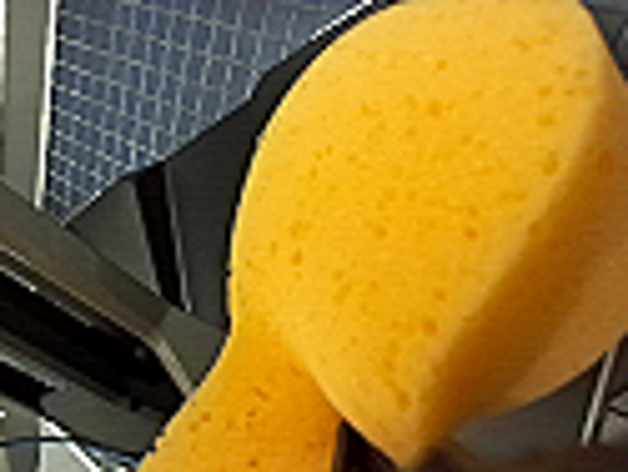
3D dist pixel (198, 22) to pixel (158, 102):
17.2 cm.
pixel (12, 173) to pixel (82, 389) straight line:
102.0 cm.
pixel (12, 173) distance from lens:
104.9 cm.
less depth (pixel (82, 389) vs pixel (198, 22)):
Pixel (82, 389).
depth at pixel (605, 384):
27.4 cm.
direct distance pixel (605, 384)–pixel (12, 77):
119.2 cm.
